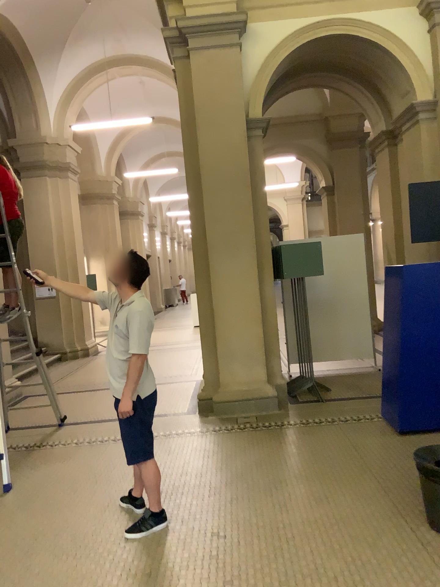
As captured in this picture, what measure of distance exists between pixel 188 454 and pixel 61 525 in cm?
127

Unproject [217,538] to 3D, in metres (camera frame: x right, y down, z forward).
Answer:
(-0.02, 1.42, 2.81)

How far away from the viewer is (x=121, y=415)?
9.25ft

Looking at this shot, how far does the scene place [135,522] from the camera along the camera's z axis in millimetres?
2959

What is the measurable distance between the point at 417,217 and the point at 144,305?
2713 mm

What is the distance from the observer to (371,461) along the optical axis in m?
3.71

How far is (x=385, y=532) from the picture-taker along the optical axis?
8.95 ft

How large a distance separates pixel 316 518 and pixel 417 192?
9.46 feet

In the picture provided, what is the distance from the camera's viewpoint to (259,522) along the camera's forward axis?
2.94 m

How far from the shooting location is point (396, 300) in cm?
427

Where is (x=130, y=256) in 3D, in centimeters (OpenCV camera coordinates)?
(-55, -21, 297)

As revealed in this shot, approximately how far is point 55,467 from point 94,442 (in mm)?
570

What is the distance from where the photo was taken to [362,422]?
15.1 ft

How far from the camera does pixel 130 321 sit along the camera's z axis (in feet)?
9.25

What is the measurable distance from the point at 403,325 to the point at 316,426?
124cm

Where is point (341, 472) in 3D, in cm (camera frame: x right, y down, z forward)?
(88, 131, 355)

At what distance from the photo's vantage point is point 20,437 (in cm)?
473
